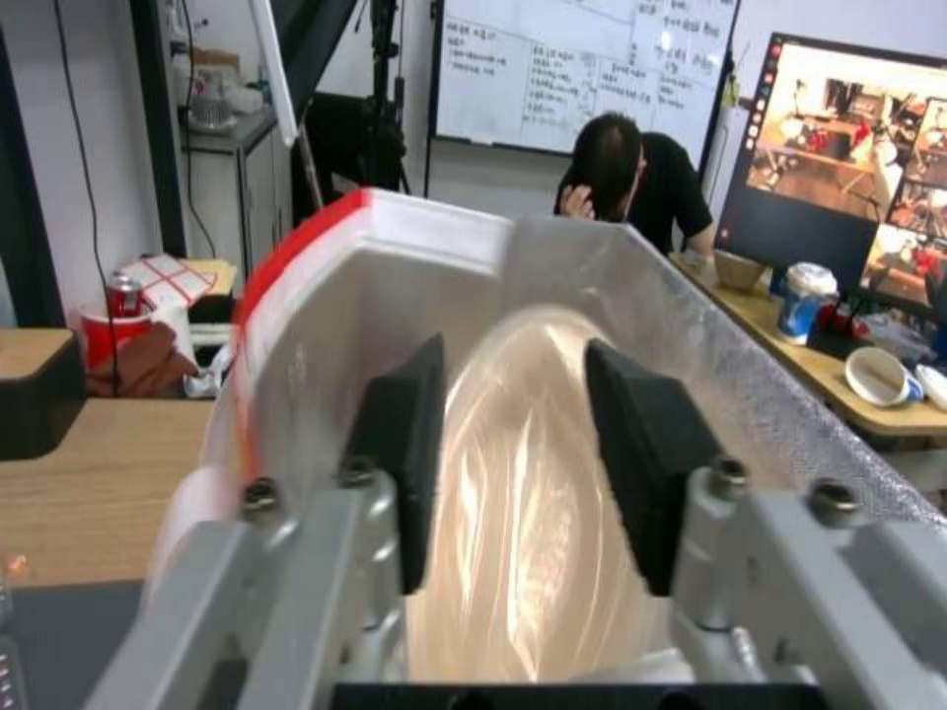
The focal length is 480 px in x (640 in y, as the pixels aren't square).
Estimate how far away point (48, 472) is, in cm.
52.5
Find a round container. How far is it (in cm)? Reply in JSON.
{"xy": [810, 282], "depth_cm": 102.4}
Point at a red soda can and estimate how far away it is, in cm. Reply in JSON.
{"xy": [126, 294], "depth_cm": 95.6}
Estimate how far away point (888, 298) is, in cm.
100.8
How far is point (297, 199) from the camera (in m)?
2.635
